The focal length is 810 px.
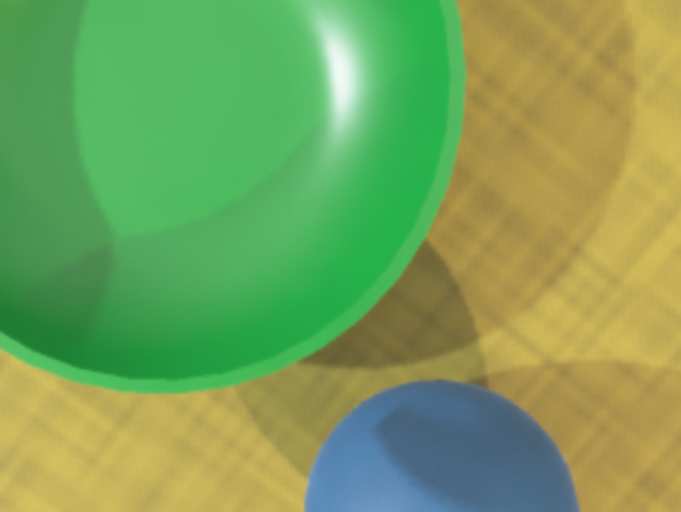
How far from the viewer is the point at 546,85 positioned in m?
0.191

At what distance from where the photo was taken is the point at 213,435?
0.633ft

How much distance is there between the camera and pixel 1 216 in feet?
0.570

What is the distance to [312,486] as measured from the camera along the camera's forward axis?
0.530ft

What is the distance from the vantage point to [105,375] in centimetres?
16.1

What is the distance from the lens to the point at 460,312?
0.194m

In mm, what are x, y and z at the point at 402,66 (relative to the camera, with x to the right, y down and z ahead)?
(12, -38, 171)

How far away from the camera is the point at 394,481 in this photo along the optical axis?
146 millimetres

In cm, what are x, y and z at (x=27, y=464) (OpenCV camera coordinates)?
(-7.6, 5.1, 19.1)

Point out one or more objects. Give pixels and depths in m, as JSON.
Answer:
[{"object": "bowl", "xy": [150, 105], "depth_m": 0.181}]

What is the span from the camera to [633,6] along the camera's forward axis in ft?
0.626
